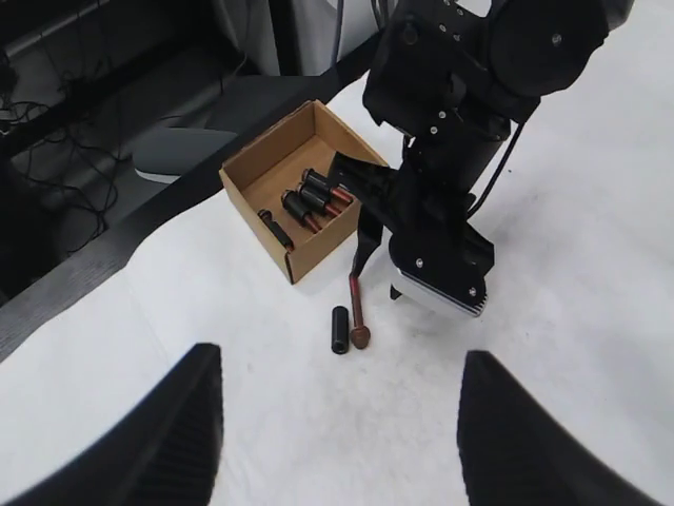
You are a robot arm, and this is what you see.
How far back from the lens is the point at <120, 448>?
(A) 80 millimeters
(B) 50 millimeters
(A)
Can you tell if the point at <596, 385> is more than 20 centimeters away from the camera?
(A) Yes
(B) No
(A)
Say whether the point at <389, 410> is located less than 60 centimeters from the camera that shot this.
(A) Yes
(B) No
(A)
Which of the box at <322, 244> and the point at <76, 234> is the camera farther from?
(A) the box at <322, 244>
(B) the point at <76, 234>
(B)
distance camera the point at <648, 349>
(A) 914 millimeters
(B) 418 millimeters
(B)
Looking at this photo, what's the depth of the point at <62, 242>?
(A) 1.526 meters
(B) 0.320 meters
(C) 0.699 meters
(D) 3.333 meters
(A)
